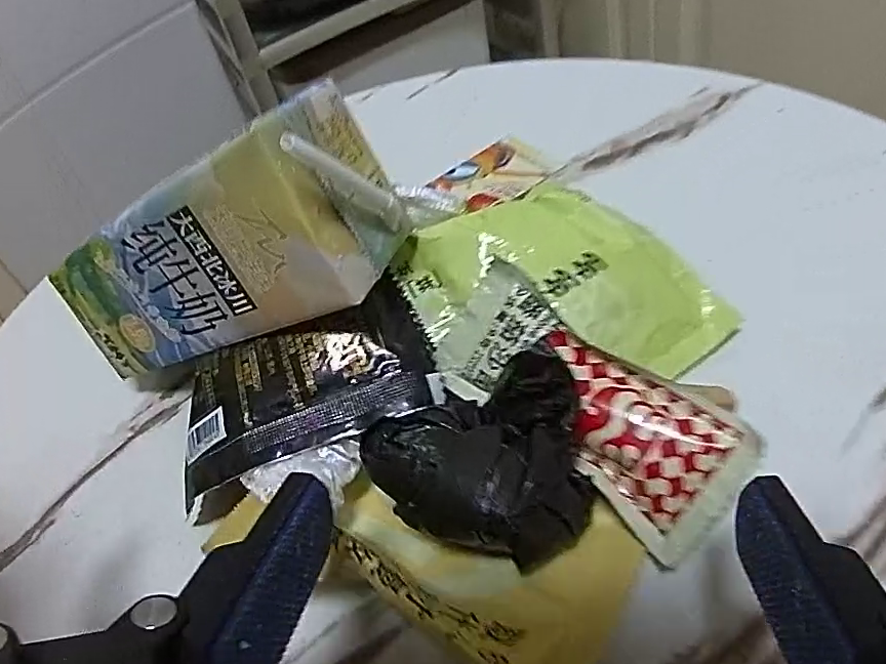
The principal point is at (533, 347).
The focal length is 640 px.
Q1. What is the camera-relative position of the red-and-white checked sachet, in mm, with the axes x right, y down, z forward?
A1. (30, 28, 147)

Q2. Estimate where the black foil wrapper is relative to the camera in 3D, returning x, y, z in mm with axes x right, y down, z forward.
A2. (-58, 23, 153)

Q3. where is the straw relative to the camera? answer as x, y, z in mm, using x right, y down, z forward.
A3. (-43, -31, 143)

